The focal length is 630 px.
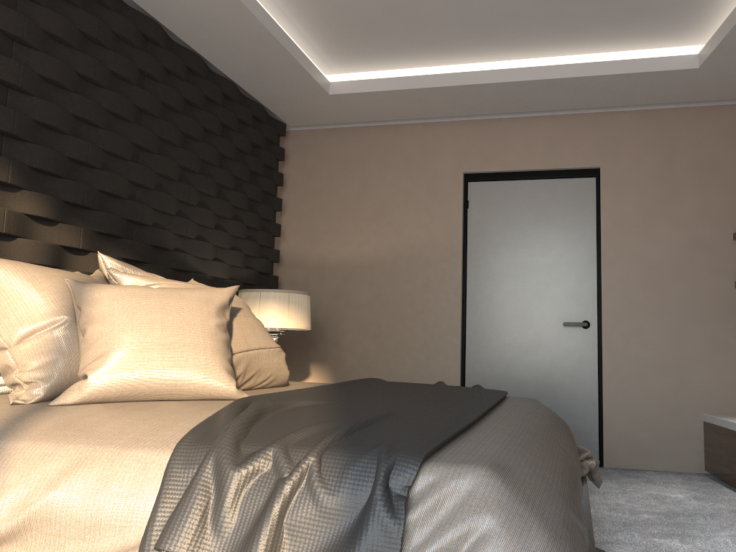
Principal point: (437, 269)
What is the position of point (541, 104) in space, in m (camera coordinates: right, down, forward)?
(0.74, -1.17, 4.46)

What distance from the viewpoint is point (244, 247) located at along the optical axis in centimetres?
434

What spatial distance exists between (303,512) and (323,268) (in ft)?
12.4

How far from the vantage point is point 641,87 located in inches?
163

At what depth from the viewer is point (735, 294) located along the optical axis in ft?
13.9

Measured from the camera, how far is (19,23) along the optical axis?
2.55 metres

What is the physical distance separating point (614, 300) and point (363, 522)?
351 centimetres

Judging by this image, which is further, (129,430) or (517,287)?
(517,287)

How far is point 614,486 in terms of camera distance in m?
3.70

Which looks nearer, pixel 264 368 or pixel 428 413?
pixel 428 413

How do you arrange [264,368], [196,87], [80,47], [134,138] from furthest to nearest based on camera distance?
[196,87], [134,138], [80,47], [264,368]

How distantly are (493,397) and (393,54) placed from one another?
8.87ft

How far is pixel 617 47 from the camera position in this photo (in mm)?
3982

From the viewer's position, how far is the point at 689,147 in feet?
14.5

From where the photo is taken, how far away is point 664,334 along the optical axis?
4.30 metres

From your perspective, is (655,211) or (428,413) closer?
(428,413)

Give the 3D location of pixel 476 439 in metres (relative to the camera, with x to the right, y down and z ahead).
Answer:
(0.09, 0.40, 1.50)

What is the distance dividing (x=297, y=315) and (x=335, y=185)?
5.00 feet

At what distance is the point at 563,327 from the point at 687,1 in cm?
221

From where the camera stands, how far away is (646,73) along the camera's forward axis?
393 centimetres

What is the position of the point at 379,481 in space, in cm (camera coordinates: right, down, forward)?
(-11, 40, 121)

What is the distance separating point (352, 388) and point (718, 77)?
3.14 meters

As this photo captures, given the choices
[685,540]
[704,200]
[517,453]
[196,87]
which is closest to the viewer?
[517,453]
